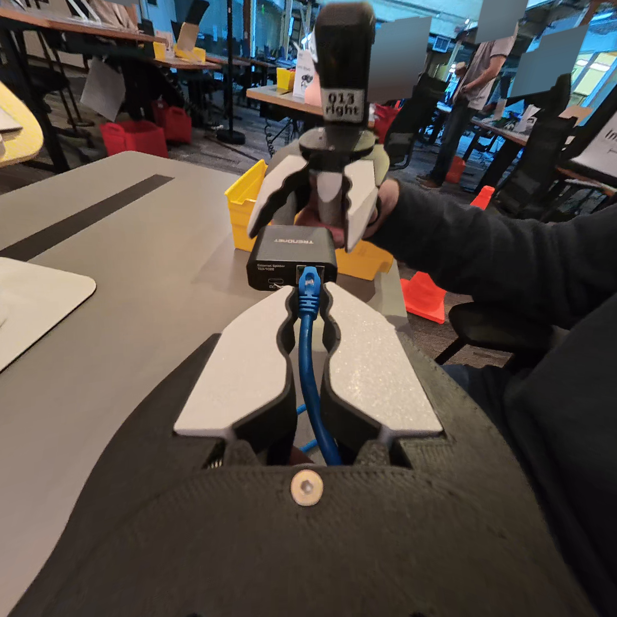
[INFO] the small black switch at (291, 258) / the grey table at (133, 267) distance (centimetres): 36.4
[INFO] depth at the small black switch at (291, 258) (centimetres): 14.7
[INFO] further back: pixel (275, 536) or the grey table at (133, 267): grey table at (133, 267)
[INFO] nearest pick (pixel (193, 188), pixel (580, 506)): pixel (580, 506)
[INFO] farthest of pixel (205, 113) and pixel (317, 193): pixel (205, 113)
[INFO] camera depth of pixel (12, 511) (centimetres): 19.2
